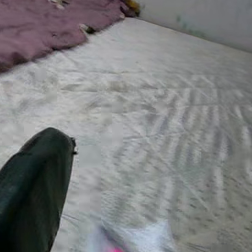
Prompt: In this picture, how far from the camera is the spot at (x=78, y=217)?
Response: 32.5 centimetres

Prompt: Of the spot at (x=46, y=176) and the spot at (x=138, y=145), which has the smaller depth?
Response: the spot at (x=46, y=176)

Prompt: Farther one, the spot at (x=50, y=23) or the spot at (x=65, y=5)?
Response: the spot at (x=65, y=5)

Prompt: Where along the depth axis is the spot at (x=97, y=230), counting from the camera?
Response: 28.7 centimetres

